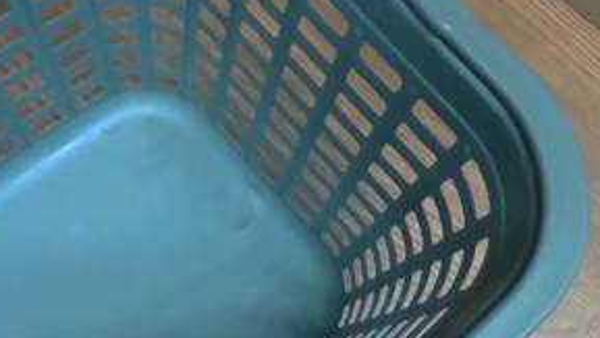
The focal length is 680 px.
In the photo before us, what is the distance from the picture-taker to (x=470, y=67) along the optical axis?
0.262m

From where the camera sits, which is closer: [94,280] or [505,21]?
[94,280]

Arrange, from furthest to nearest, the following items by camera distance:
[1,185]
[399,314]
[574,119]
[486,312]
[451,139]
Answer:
1. [574,119]
2. [1,185]
3. [399,314]
4. [451,139]
5. [486,312]

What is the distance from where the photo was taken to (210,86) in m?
0.460

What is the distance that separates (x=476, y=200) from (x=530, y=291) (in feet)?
0.315

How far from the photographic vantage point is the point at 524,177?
0.829ft

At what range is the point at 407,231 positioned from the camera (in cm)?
36.1

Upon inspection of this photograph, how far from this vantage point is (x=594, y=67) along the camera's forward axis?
2.013 ft

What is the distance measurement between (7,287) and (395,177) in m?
0.267

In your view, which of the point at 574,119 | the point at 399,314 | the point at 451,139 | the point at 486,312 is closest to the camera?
the point at 486,312

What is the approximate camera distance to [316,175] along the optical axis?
420 mm

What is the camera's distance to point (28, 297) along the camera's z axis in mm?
449

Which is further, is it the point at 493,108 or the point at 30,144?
the point at 30,144

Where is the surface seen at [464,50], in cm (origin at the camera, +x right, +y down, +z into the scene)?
(6.4, -4.6, 26.1)

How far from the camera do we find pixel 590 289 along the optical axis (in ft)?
1.746

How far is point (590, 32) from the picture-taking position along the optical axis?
0.626 m

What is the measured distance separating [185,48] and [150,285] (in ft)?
0.517

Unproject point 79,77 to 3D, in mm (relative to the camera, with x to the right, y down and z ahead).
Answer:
(-138, -57, 453)

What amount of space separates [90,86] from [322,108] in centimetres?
18.1

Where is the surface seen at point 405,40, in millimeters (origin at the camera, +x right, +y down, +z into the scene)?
(44, -52, 277)

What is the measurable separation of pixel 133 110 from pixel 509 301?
1.126 ft

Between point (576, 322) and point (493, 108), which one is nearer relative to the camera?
point (493, 108)

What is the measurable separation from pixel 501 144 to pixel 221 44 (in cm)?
20.5
